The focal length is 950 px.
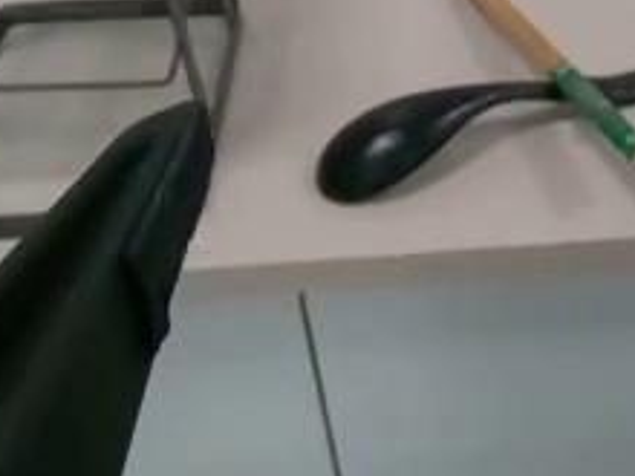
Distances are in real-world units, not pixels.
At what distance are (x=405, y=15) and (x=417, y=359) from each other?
0.17m

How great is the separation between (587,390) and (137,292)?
34.9 centimetres

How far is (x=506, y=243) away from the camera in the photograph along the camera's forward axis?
34.4cm

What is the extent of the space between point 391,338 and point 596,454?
5.56 inches

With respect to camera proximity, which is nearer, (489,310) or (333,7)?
(489,310)

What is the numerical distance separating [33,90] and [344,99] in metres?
0.13

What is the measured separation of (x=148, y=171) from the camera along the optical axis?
0.379 ft

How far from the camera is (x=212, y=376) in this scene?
1.379 ft

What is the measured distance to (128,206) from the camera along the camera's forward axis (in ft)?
0.36

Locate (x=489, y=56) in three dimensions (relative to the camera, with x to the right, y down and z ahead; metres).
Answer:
(0.079, -0.084, 0.430)

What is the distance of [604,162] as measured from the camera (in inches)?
14.45

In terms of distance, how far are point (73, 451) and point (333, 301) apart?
0.29 m

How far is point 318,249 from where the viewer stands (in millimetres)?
356

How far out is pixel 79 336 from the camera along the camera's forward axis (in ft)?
0.31

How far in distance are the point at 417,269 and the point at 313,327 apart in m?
0.06

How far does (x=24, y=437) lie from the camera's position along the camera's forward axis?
0.08 m

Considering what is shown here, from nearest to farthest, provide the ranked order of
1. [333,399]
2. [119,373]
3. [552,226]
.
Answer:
[119,373] < [552,226] < [333,399]

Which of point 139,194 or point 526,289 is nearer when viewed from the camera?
point 139,194

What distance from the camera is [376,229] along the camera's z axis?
14.12 inches

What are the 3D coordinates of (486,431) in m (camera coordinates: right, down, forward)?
(0.080, 0.091, 0.444)

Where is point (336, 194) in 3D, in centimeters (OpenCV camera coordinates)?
(0.8, -1.7, 36.8)

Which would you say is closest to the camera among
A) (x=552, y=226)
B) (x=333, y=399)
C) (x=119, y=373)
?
(x=119, y=373)
